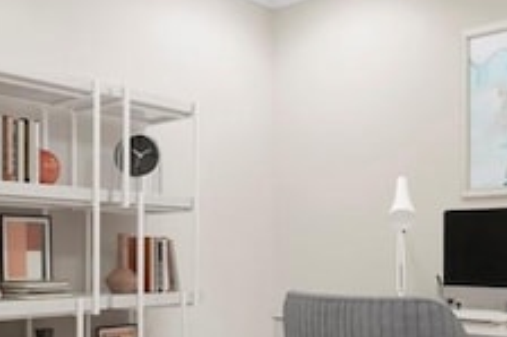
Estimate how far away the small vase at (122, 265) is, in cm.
294.9
